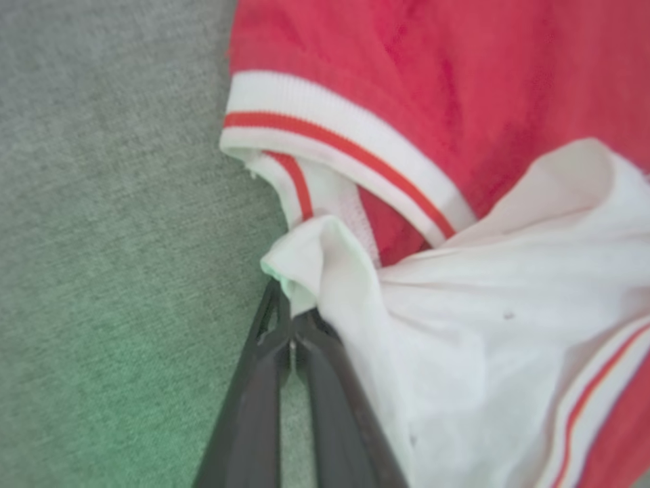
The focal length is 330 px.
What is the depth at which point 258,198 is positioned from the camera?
8.9 centimetres

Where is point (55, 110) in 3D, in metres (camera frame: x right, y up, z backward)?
(-0.073, 0.036, -0.079)

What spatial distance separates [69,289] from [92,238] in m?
0.02

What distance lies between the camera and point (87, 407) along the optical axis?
0.09 m

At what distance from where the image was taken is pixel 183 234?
8.7cm

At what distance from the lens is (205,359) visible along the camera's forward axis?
0.09m

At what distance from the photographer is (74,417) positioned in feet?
0.29

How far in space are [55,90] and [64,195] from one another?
2.8 centimetres

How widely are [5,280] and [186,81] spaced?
7.5cm

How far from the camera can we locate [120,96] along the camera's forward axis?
8.1 cm

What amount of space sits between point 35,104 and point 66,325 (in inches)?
2.43

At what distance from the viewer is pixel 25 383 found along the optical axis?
8.6 cm

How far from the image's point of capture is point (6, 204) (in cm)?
8.0

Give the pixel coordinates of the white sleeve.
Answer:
(336, 270)

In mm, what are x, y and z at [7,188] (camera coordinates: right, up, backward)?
(-87, 15, -80)
